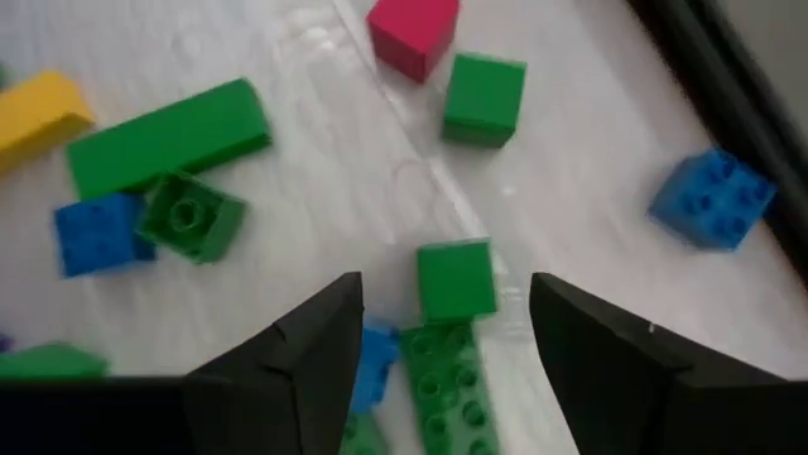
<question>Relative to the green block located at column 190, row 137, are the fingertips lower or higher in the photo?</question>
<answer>lower</answer>
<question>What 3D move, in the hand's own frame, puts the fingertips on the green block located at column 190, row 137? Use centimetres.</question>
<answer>10.8 centimetres to the left, then 3.0 centimetres up, then 9.2 centimetres forward</answer>
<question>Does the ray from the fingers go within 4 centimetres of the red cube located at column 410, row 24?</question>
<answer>no</answer>
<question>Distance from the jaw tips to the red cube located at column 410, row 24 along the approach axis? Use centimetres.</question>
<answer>9.4 centimetres</answer>
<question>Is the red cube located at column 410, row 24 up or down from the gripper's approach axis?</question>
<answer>up</answer>
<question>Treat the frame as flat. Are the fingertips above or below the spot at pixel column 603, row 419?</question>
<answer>above</answer>
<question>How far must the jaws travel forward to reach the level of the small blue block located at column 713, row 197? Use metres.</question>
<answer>0.069 metres</answer>
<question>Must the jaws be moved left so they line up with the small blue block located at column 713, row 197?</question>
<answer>no</answer>
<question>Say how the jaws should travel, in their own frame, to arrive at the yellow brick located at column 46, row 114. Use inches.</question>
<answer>7.0 inches to the left, then 1.5 inches up, then 4.0 inches forward</answer>
